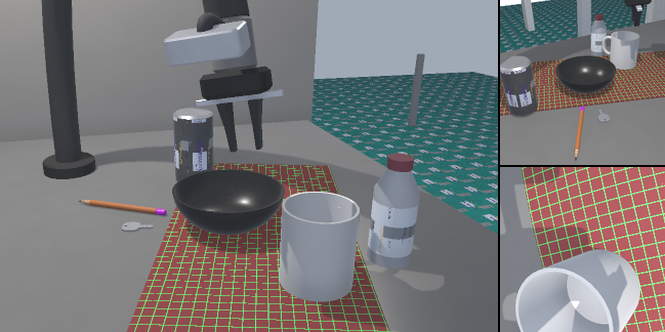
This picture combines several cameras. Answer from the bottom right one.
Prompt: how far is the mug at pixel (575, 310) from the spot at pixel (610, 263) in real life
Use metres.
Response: ~0.086 metres

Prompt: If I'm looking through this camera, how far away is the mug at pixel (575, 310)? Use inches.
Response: ~11.5 inches

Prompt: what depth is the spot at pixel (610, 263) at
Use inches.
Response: ~9.3 inches

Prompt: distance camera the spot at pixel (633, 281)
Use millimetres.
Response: ~248 millimetres

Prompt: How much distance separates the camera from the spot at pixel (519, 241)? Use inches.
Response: ~12.6 inches

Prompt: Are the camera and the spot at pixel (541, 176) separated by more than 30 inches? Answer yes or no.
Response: no

